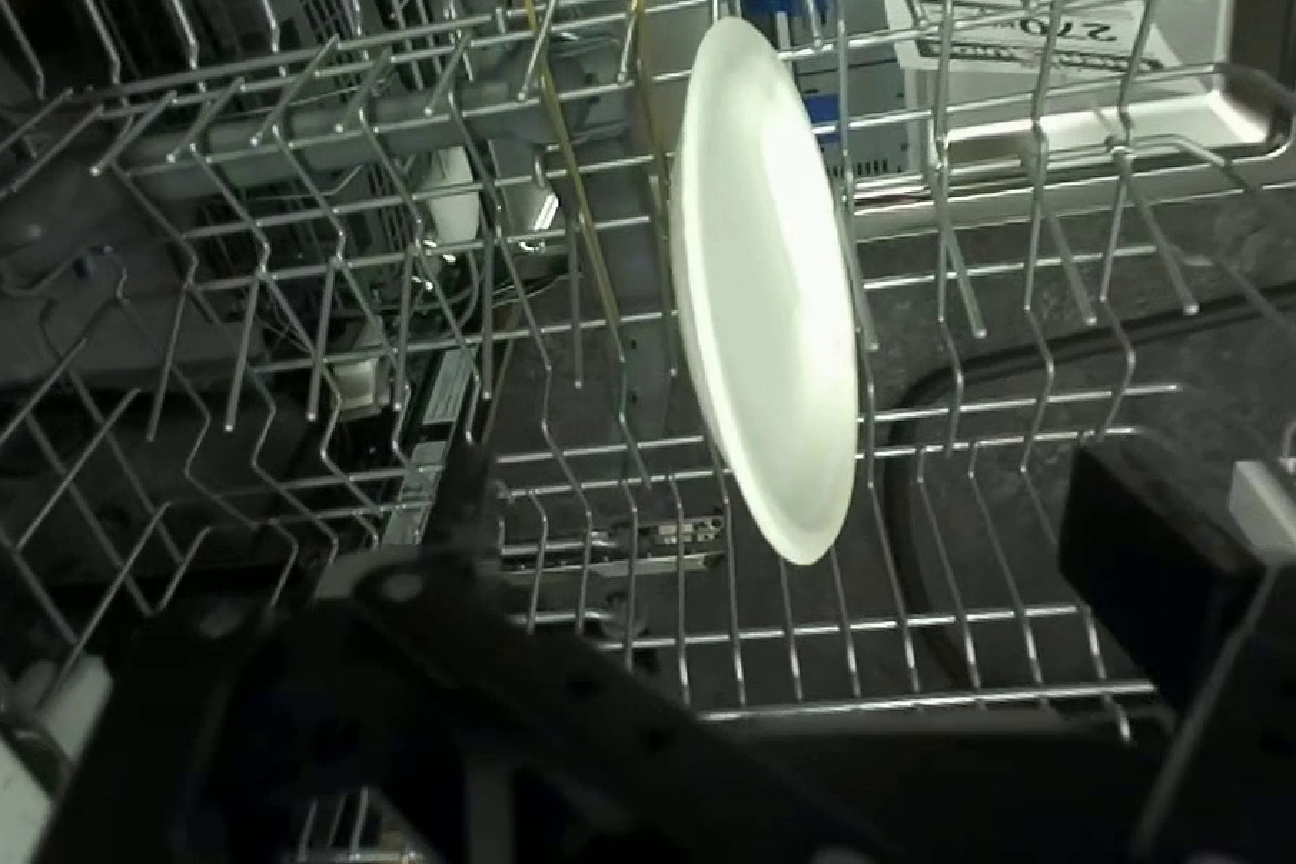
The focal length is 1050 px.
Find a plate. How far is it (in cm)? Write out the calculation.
Pixel: (764, 293)
Edge pixels: (731, 17), (795, 564)
Apparent size = √((795 - 731)² + (564 - 17)²) = 551 px
Real size ≈ 18.0 cm
Depth = focal length · real size / apparent size = 1050 · 18.0 / 551 = 34.3 cm
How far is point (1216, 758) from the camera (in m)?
0.082
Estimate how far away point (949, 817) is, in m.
0.085
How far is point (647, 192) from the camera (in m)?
0.445
